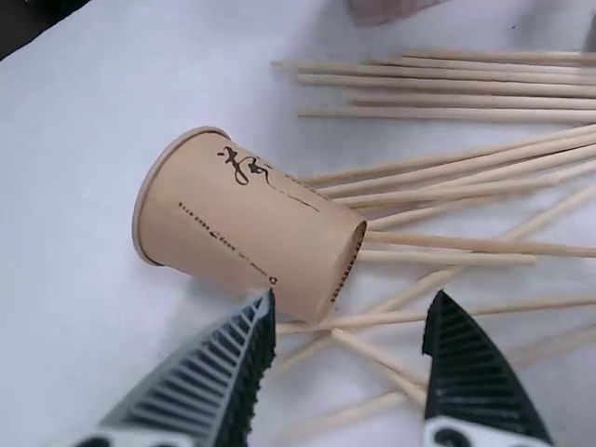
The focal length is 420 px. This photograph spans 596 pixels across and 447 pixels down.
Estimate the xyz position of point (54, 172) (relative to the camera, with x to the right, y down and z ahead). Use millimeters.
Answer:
(-150, -30, 273)

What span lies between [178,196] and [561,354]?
159 millimetres

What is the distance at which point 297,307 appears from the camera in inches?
5.89

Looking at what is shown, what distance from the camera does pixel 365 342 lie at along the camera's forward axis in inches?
7.07

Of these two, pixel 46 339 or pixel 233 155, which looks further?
pixel 46 339

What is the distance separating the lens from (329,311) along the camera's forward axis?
0.19m

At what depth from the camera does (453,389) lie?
0.09 m

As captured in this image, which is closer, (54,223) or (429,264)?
(429,264)

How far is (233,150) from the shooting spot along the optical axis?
16.4 cm

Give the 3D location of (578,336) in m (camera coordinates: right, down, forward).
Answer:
(0.113, 0.046, 0.165)

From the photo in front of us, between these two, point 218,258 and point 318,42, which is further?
point 318,42

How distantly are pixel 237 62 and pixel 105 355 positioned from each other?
0.592 ft

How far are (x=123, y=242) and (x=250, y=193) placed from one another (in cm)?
12.1

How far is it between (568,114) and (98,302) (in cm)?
24.8

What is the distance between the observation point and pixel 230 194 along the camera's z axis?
15.3 centimetres

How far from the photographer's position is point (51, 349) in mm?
231

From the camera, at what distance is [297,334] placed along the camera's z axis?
0.19 meters

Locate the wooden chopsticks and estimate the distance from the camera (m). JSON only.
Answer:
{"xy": [448, 85], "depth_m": 0.209}
